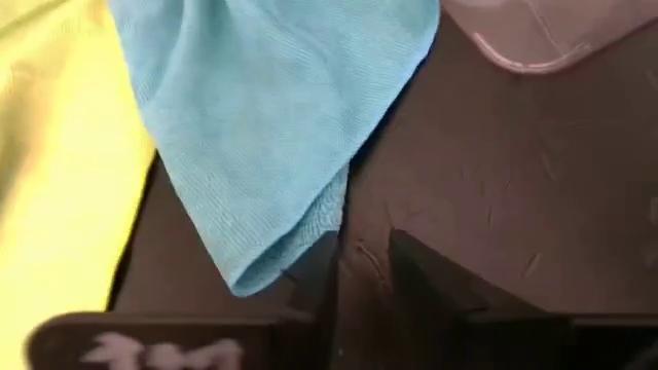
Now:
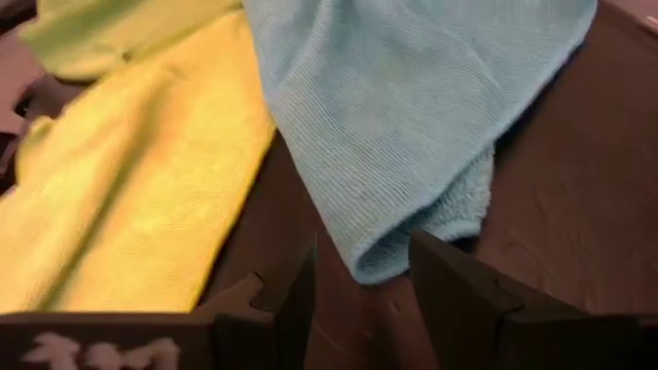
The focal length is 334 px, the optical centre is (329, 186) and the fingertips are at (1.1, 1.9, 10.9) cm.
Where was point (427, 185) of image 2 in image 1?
[289, 212]
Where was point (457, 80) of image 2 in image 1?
[319, 98]
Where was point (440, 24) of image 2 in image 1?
[306, 29]
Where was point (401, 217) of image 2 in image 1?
[266, 246]
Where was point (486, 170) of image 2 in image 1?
[339, 192]
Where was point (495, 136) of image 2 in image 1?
[347, 158]
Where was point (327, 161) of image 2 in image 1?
[204, 191]
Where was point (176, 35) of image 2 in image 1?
[28, 15]
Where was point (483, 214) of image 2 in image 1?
[335, 232]
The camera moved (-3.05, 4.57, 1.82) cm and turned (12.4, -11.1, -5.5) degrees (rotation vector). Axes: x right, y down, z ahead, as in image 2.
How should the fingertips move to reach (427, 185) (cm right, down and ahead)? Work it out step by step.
Same point in image 1: (289, 212)
Lens distortion: small
With the camera's turn undone = (289, 212) rotated by (-12.4, 11.1, 5.5) degrees = (348, 286)
Parallax in y = 286 - 185 = 101 px
Pixels from centre = 286 - 186 = 100 px
Depth = (focal length × move down - pixels from centre × move ahead) / parallax = (334 × 4.57 - 100 × 1.82) / 101 = (1526.38 - 182) / 101 = 1344.38 / 101 = 13.3 cm
Right of the camera = (x - centre x) × depth / focal length = (427 - 329) × 13.3 / 334 = 3.9 cm
Down from the camera = (y - centre y) × depth / focal length = (185 - 186) × 13.3 / 334 = 0.0 cm
Offset = (right, down, depth) - fingertips = (3.9, 0.0, 13.3) - (1.1, 1.9, 10.9) = (2.8, -1.9, 2.4) cm
Between the fingers? no
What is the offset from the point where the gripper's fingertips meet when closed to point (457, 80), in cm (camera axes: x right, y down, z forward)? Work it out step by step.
Same point in image 1: (319, 98)
Lens distortion: small
With the camera's turn undone = (319, 98) rotated by (-12.4, 11.1, 5.5) degrees = (389, 174)
Parallax in y = 174 - 80 = 94 px
Pixels from centre = 174 - 186 = -12 px
Depth = (focal length × move down - pixels from centre × move ahead) / parallax = (334 × 4.57 - (-12) × 1.82) / 94 = (1526.38 - (-21.84)) / 94 = 1548.22 / 94 = 16.5 cm
Right of the camera = (x - centre x) × depth / focal length = (457 - 329) × 16.5 / 334 = 6.3 cm
Down from the camera = (y - centre y) × depth / focal length = (80 - 186) × 16.5 / 334 = -5.2 cm
Offset = (right, down, depth) - fingertips = (6.3, -5.2, 16.5) - (1.1, 1.9, 10.9) = (5.2, -7.1, 5.6) cm
Between the fingers? no
